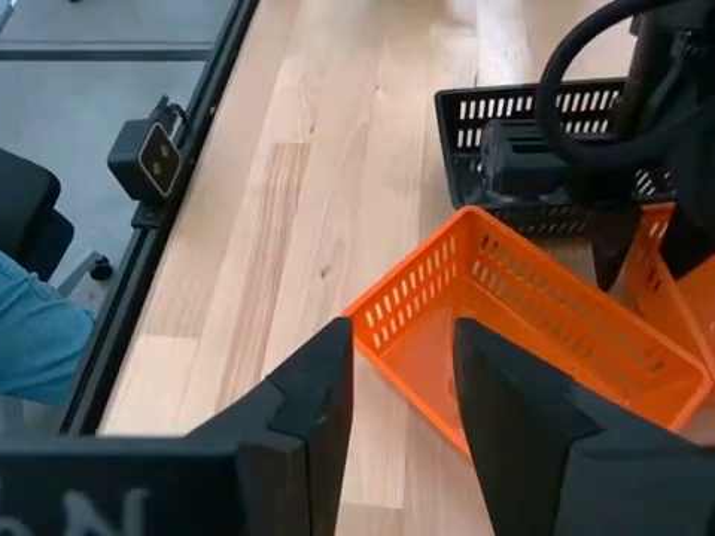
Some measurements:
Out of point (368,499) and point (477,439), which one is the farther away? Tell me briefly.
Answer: Point (368,499) is the farther one.
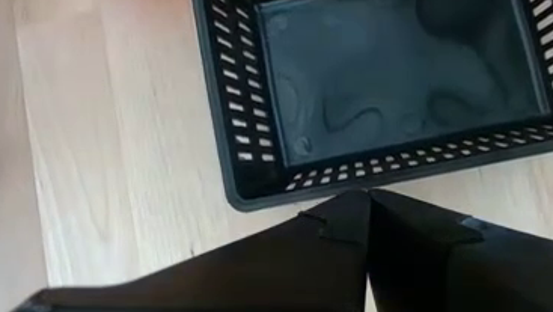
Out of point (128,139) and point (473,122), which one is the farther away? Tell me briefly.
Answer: Point (128,139) is the farther one.
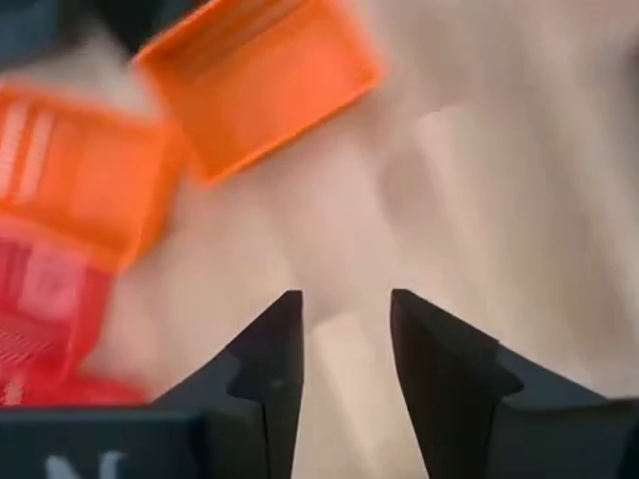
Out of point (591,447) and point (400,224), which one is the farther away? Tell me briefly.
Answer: Point (400,224) is the farther one.
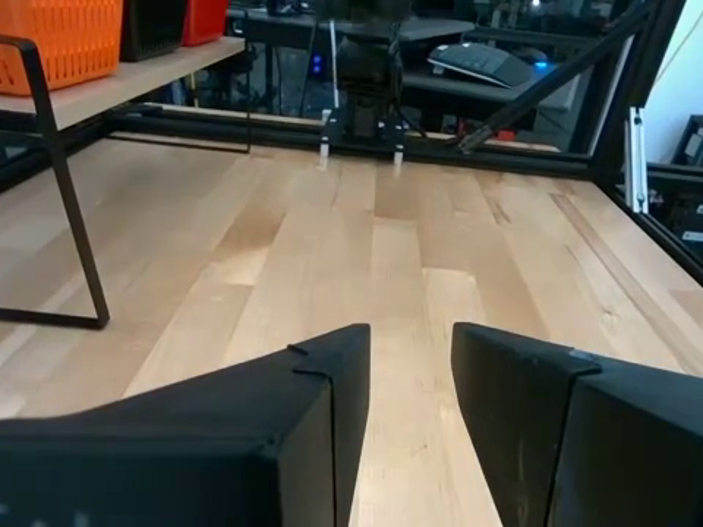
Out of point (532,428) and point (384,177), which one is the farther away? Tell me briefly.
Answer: Point (384,177) is the farther one.
